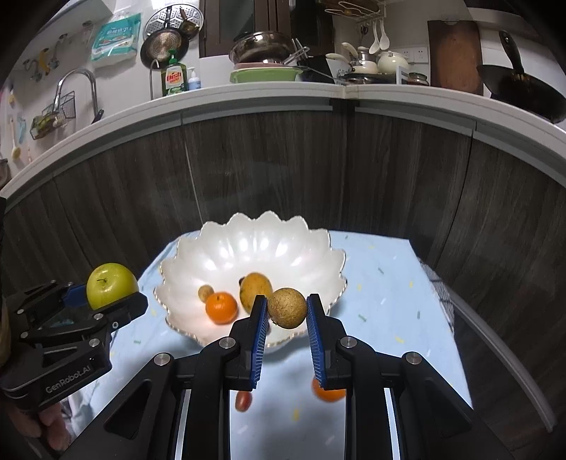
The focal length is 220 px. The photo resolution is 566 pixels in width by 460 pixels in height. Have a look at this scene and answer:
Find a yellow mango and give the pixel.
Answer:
(255, 291)

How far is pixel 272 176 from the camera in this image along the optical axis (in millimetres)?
562

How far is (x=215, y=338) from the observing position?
258 mm

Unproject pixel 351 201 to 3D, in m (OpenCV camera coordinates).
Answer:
(0.202, -0.131, 0.652)

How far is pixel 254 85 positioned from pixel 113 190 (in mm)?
422

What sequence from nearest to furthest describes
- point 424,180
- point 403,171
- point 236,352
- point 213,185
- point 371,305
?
1. point 236,352
2. point 371,305
3. point 424,180
4. point 403,171
5. point 213,185

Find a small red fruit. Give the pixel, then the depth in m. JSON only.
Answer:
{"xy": [243, 401], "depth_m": 0.195}

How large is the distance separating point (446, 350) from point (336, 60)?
118.9 cm

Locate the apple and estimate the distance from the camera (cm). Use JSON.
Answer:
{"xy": [111, 285], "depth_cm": 11.8}

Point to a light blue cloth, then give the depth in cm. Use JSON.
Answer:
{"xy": [382, 294], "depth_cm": 32.5}

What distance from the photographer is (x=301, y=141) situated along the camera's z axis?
0.536 meters

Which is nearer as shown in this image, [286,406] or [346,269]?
[286,406]

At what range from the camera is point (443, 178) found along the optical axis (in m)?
0.328

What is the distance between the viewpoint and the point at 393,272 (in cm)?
36.2

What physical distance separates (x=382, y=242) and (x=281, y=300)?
1.269 feet

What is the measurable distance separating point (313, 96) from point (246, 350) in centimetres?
56.9

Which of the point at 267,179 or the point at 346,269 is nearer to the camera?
the point at 346,269

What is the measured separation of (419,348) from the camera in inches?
9.23

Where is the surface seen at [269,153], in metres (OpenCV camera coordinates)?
(-0.042, -0.229, 0.525)

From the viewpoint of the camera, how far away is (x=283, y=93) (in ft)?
1.410

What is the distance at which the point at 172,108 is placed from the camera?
1.168ft

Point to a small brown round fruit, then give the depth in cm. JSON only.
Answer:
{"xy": [287, 307], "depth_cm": 10.8}
